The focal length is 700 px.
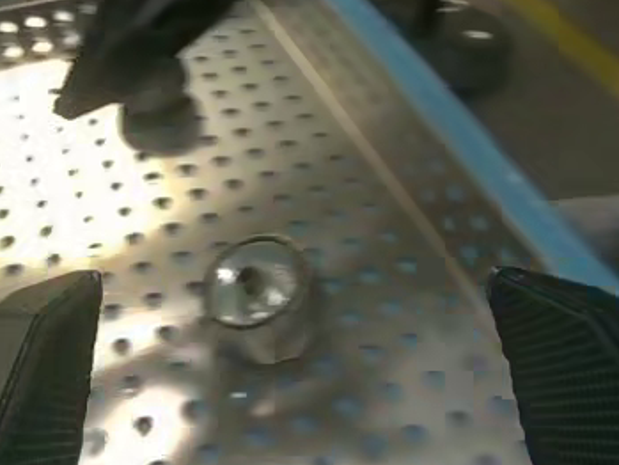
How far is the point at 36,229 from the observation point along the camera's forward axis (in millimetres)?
248

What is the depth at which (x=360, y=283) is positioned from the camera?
237 millimetres

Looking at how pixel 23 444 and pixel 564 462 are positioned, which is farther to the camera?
pixel 564 462

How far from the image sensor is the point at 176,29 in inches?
5.29

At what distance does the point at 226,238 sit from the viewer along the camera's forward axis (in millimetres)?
249

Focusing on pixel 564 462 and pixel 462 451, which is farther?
pixel 462 451

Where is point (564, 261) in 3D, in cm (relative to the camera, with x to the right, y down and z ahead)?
(8.5, 1.0, 24.7)

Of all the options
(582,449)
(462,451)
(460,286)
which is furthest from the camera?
(460,286)

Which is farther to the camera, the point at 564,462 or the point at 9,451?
the point at 564,462

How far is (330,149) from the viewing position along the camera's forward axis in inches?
10.99

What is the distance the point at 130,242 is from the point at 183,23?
127 mm

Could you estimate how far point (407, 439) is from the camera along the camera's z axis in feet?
0.659

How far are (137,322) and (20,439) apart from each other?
16.1 cm

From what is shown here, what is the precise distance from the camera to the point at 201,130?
28.8cm

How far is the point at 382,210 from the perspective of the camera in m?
0.258

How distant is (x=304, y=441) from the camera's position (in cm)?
20.0

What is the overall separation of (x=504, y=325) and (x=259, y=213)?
16.0 cm

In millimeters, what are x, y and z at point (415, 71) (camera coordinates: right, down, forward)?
(46, -71, 318)

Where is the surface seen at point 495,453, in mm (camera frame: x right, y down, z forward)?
(51, 61, 199)

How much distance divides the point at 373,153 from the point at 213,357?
0.352 feet

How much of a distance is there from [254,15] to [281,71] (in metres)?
0.054

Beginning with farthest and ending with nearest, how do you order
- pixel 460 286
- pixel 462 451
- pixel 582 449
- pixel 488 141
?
pixel 488 141, pixel 460 286, pixel 462 451, pixel 582 449

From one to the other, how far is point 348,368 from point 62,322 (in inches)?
5.65
